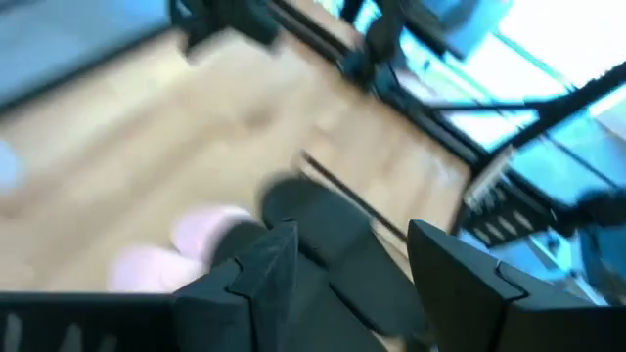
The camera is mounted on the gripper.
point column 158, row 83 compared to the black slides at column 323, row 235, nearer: The black slides at column 323, row 235
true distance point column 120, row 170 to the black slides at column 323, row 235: 352 millimeters
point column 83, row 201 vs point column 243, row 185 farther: Point column 243, row 185
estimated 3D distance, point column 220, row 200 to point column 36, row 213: 245 millimeters
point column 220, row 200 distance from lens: 527 millimeters
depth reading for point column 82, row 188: 462 millimeters
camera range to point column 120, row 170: 492 millimeters
